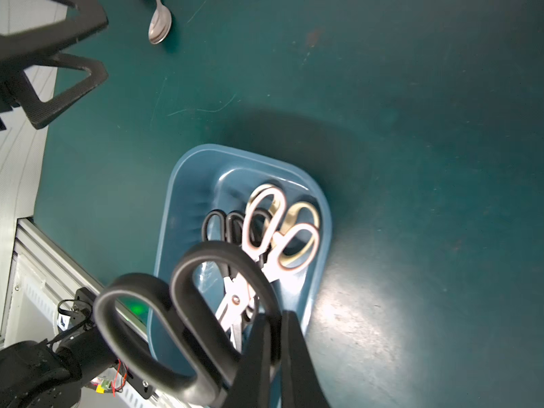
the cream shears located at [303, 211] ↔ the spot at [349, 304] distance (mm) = 101
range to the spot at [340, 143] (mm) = 235
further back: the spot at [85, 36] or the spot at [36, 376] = spot at [36, 376]
